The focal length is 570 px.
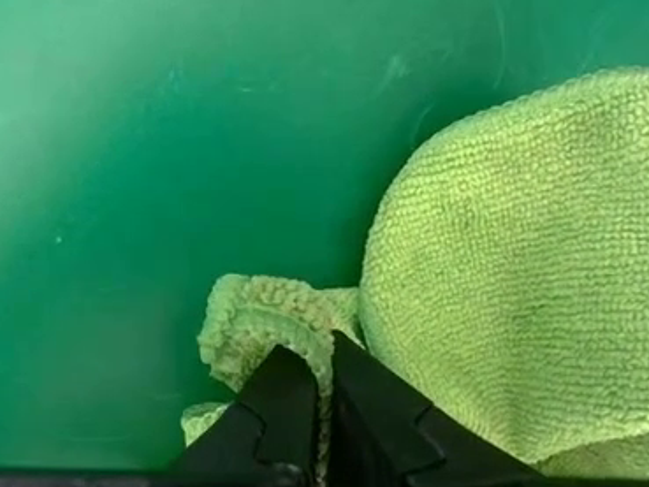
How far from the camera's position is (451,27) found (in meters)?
0.169

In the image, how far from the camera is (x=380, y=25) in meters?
0.162

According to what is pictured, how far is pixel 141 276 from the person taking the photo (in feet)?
0.497

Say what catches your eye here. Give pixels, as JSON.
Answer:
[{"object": "light green towel", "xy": [540, 271]}]

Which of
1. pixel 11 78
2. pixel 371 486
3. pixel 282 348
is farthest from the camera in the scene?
pixel 11 78

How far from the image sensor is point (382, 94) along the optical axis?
0.166 metres

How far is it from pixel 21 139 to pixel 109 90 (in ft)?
0.084

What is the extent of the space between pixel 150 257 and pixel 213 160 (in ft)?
0.104

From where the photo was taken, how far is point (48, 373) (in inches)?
5.88

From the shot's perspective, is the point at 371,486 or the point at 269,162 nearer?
the point at 371,486

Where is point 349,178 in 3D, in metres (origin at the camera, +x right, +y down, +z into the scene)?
(0.006, -0.019, 0.167)

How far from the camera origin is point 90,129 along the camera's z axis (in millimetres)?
140

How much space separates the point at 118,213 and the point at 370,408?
3.90 inches

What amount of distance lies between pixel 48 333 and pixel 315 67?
0.103 meters

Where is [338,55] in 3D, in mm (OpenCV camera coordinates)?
(3, -52, 159)

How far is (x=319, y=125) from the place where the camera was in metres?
0.161

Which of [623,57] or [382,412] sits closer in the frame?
[382,412]

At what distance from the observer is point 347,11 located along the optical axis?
0.157m
